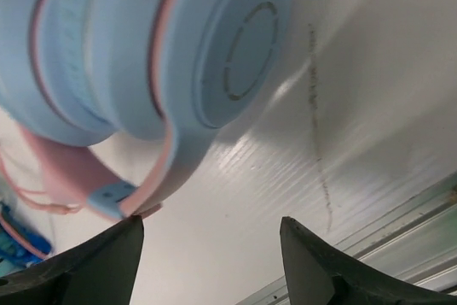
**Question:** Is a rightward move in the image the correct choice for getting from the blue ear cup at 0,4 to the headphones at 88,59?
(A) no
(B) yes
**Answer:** B

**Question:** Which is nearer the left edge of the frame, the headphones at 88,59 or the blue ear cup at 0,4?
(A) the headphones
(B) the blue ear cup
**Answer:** B

